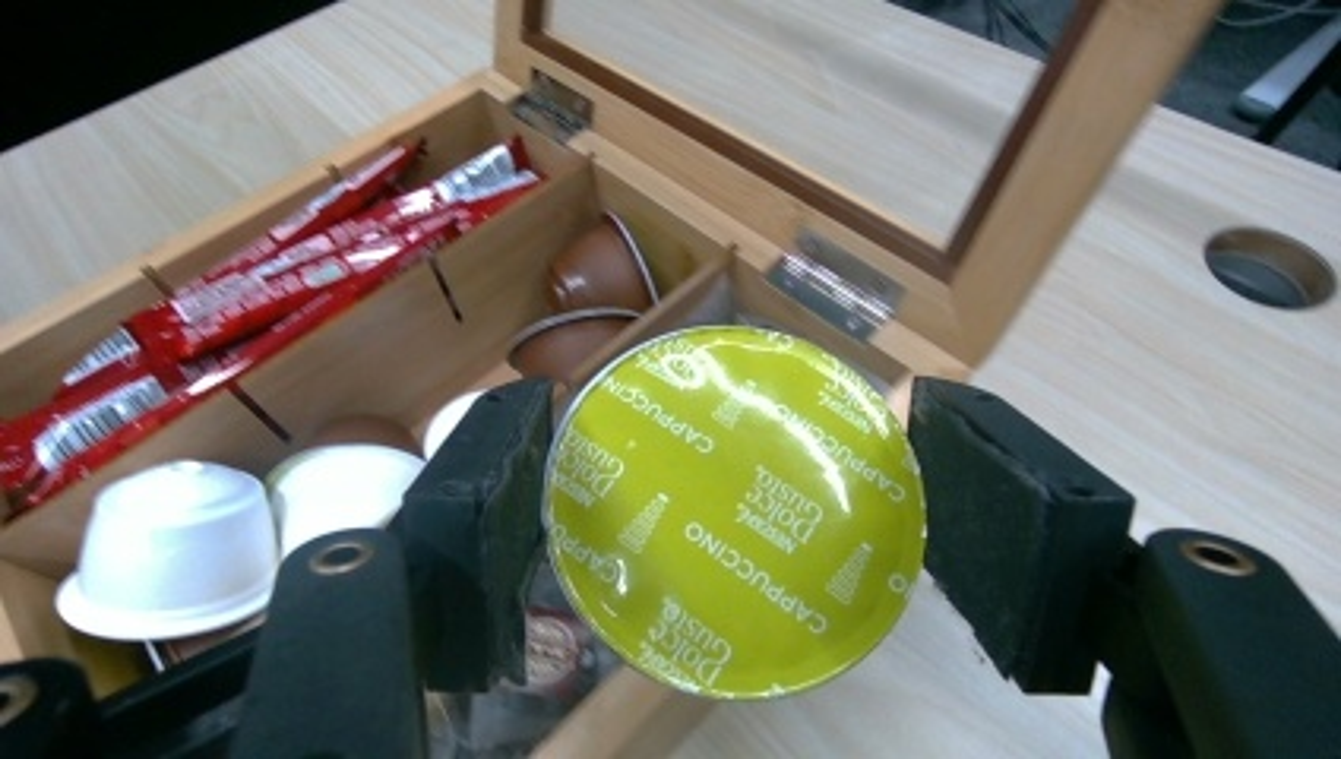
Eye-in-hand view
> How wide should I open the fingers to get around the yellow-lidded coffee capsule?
1.9in.
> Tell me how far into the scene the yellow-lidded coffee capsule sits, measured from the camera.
3.3in.
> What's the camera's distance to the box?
8.5in.
